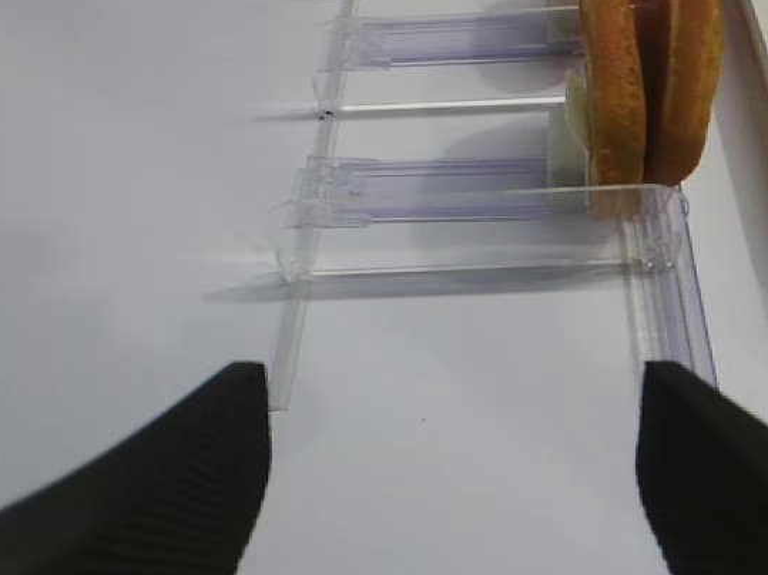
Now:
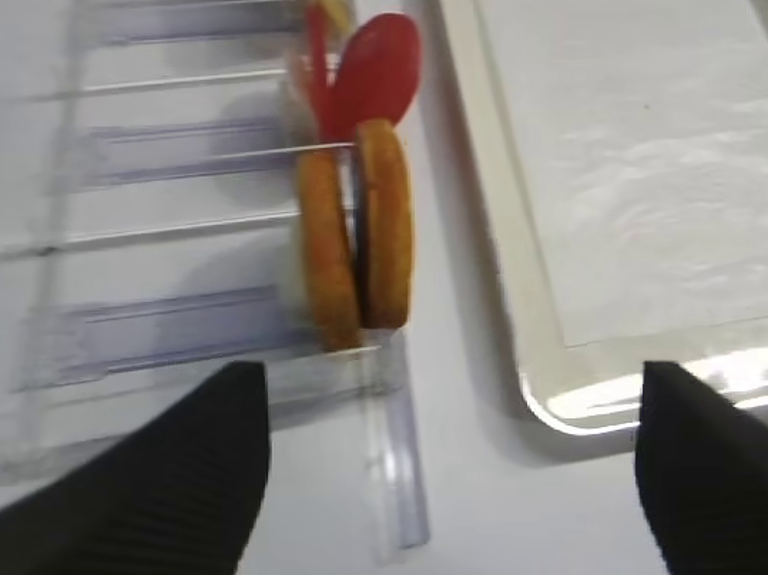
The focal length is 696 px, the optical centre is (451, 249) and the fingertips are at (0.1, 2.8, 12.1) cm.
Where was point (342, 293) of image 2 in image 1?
[633, 108]
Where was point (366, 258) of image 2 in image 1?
[663, 71]
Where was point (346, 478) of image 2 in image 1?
[610, 347]
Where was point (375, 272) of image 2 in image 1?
[672, 87]
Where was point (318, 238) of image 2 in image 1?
[608, 46]
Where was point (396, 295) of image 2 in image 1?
[694, 121]
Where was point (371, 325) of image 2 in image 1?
[651, 174]
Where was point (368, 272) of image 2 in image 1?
[664, 87]
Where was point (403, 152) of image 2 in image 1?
out of view
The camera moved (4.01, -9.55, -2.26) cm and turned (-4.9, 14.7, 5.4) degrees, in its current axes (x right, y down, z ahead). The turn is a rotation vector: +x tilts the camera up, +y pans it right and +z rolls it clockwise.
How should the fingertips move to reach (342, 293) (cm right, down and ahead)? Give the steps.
Match in image 1: (633, 108)
Lens distortion: small
With the camera's turn undone = (633, 108) rotated by (4.9, -14.7, -5.4) degrees = (436, 42)
Disparity in y = 42 - 293 = -251 px
Pixels from centre = 42 - 249 = -207 px
Depth = (focal length · move down - pixels from centre · move ahead) / disparity = (696 · (-9.55) - (-207) · (-2.26)) / (-251) = (-6646.8 - 467.82) / (-251) = -7114.62 / (-251) = 28.3 cm
Right of the camera = (x - centre x) · depth / focal length = (342 - 451) · 28.3 / 696 = -4.4 cm
Down from the camera = (y - centre y) · depth / focal length = (293 - 249) · 28.3 / 696 = 1.8 cm
Offset = (right, down, depth) - fingertips = (-4.4, 1.8, 28.3) - (0.1, 2.8, 12.1) = (-4.5, -1.0, 16.2) cm
If I closed now, would that point be between the fingertips? no
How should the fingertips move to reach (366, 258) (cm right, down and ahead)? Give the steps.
Match in image 1: (663, 71)
Lens distortion: small
With the camera's turn undone = (663, 71) rotated by (4.9, -14.7, -5.4) degrees = (461, 4)
Disparity in y = 4 - 258 = -254 px
Pixels from centre = 4 - 249 = -245 px
Depth = (focal length · move down - pixels from centre · move ahead) / disparity = (696 · (-9.55) - (-245) · (-2.26)) / (-254) = (-6646.8 - 553.7) / (-254) = -7200.5 / (-254) = 28.3 cm
Right of the camera = (x - centre x) · depth / focal length = (366 - 451) · 28.3 / 696 = -3.5 cm
Down from the camera = (y - centre y) · depth / focal length = (258 - 249) · 28.3 / 696 = 0.4 cm
Offset = (right, down, depth) - fingertips = (-3.5, 0.4, 28.3) - (0.1, 2.8, 12.1) = (-3.6, -2.4, 16.2) cm
If I closed now, would that point be between the fingertips? no
